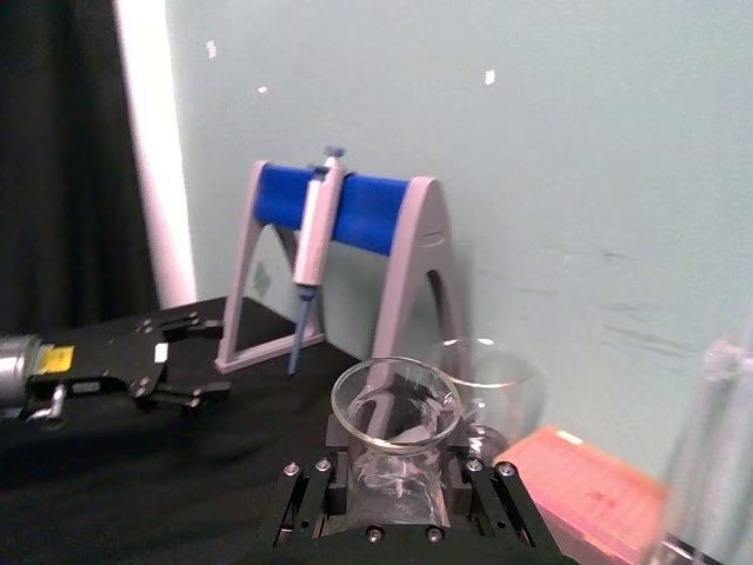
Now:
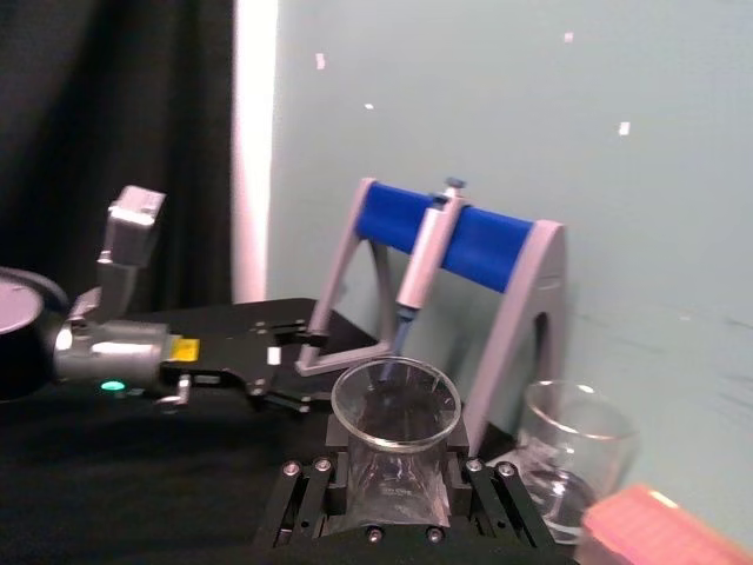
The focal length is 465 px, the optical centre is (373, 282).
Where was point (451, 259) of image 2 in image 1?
[340, 230]
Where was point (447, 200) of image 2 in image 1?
[328, 170]
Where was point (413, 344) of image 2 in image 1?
[336, 326]
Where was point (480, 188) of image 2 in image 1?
[373, 158]
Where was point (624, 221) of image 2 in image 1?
[502, 170]
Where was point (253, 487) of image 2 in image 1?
[159, 493]
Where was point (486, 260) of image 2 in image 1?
[372, 226]
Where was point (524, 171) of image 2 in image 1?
[409, 134]
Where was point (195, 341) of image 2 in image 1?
[70, 349]
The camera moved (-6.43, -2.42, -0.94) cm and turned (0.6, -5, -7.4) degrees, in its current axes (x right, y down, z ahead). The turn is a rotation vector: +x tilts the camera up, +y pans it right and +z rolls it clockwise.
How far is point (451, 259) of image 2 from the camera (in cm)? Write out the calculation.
Same point in image 1: (340, 230)
Lens distortion: small
Corrected for the turn = (340, 230) rotated by (-0.6, 5, 7.4) degrees = (387, 234)
Shift in x = 387 − 451 = -64 px
Pixels from centre = 387 − 373 = 14 px
Depth = (focal length × move right − pixels from centre × move ahead) ÷ shift = (465 × (-6.43) − 14 × (-0.94)) ÷ (-64) = (-2989.95 − (-13.16)) ÷ (-64) = -2976.79 ÷ (-64) = 46.5 cm
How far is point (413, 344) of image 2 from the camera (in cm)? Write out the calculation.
Same point in image 1: (336, 326)
Lens distortion: small
Corrected for the turn = (336, 326) rotated by (-0.6, 5, 7.4) degrees = (371, 328)
Shift in x = 371 − 413 = -42 px
Pixels from centre = 371 − 373 = -2 px
Depth = (focal length × move right − pixels from centre × move ahead) ÷ shift = (465 × (-6.43) − (-2) × (-0.94)) ÷ (-42) = (-2989.95 − 1.88) ÷ (-42) = -2991.83 ÷ (-42) = 71.2 cm
